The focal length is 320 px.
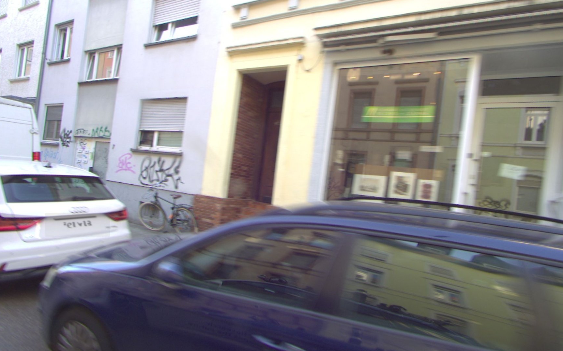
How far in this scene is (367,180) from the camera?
6193 millimetres

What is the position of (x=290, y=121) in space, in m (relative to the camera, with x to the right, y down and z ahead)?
(0.16, -0.97, 6.09)

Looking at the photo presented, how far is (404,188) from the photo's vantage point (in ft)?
18.9

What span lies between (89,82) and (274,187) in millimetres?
6975

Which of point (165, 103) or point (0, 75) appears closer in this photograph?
point (165, 103)

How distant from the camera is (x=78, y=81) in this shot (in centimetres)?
1008

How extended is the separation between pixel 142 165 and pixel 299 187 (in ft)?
14.8

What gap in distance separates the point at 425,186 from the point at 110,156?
7.93 metres

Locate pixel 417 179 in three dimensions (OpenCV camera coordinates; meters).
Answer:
(2.42, 0.08, 5.79)

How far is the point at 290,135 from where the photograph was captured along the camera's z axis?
6.11m

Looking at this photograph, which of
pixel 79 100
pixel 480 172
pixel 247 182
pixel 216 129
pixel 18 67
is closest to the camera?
pixel 480 172

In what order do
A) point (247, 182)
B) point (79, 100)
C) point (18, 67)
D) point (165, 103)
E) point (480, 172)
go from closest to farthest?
point (480, 172)
point (247, 182)
point (165, 103)
point (79, 100)
point (18, 67)

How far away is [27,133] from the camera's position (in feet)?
22.3

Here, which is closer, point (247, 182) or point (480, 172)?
point (480, 172)

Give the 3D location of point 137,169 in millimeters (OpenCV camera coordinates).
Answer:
(-3726, -148, 8236)

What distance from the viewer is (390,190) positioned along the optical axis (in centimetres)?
594

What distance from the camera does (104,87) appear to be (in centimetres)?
942

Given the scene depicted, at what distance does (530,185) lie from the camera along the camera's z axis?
8.72 metres

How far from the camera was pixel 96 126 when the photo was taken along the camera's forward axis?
939cm

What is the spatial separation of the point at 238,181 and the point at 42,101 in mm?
8645

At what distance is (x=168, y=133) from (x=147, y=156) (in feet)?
2.58

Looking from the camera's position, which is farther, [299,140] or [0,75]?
[0,75]

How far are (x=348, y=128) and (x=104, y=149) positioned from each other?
7004 millimetres
